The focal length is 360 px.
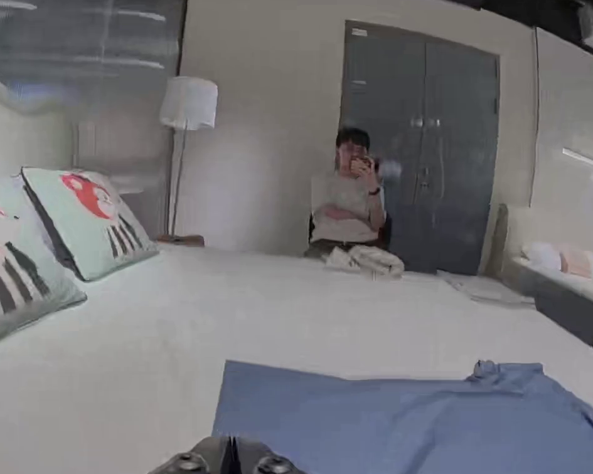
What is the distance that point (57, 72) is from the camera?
50.41 inches

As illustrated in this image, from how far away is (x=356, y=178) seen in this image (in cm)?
196.3

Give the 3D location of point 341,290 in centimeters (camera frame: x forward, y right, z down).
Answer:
(104.7, 13.5, 15.6)

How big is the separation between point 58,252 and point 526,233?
10.878ft

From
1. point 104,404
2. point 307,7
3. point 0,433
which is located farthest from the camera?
point 307,7

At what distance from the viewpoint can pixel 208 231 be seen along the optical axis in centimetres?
301.3

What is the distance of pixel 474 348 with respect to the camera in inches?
28.60

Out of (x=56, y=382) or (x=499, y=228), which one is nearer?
(x=56, y=382)

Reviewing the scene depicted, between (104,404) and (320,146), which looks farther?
(320,146)

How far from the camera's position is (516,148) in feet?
9.550

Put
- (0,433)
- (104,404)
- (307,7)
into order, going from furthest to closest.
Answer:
(307,7)
(104,404)
(0,433)

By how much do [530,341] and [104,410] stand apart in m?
0.988

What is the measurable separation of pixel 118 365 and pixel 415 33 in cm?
335.5

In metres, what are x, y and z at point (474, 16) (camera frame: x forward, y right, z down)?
(2.744, 1.720, -2.097)

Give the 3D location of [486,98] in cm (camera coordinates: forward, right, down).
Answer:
(286.0, 173.1, -128.4)

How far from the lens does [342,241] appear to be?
5.969 feet

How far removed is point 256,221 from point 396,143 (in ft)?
4.460

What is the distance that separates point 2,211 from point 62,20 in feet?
4.117

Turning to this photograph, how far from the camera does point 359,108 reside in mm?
2897

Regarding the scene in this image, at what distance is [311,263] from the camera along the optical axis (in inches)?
53.99

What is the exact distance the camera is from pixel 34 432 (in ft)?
0.972

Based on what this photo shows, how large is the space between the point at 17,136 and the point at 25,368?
1042mm

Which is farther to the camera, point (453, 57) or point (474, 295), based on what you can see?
point (453, 57)
